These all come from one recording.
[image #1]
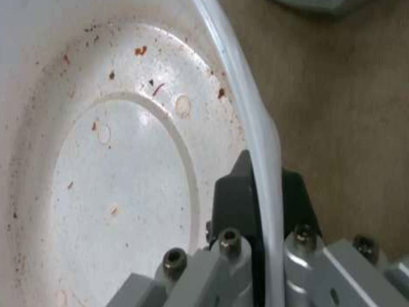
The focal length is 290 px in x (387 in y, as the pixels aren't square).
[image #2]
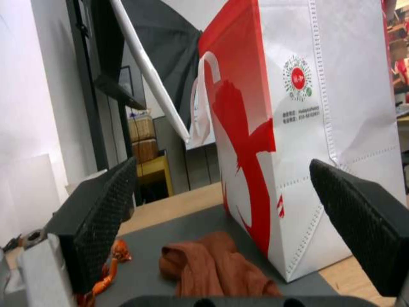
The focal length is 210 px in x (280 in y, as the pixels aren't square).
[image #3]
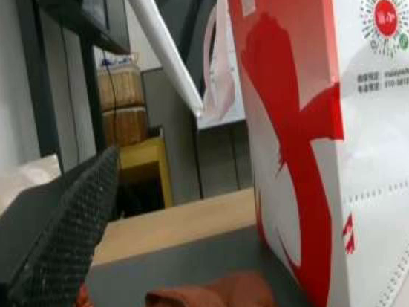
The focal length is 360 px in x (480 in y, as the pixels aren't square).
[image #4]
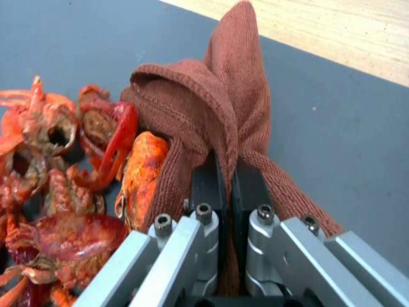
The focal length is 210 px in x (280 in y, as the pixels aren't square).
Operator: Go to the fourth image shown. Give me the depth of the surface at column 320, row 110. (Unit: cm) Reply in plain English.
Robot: Roughly 18 centimetres.
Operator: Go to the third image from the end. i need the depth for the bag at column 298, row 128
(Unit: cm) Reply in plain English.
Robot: Somewhere near 26 centimetres.
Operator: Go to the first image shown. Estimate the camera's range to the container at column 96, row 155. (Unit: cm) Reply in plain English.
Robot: 20 centimetres.
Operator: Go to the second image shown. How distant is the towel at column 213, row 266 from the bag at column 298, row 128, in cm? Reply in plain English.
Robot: That's roughly 18 centimetres.
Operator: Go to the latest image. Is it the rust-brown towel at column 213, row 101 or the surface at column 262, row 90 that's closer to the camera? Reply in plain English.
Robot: The rust-brown towel at column 213, row 101 is in front.
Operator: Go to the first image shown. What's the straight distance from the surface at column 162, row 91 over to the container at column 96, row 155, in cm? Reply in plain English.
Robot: Best guess: 6 centimetres.
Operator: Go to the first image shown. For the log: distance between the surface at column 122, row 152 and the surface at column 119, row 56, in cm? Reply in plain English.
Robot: About 5 centimetres apart.
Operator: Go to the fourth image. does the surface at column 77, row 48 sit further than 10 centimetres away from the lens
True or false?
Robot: True
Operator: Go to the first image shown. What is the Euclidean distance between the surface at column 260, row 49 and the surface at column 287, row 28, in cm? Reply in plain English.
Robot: That's roughly 10 centimetres.
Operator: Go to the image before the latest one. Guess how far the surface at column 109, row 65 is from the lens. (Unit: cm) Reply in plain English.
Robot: I'd estimate 254 centimetres.
